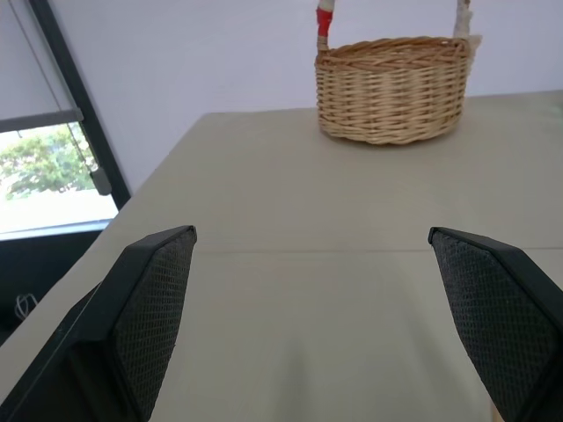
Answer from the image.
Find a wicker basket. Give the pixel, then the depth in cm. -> x=393, y=86, 39.8 cm
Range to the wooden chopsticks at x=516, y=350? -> not in view
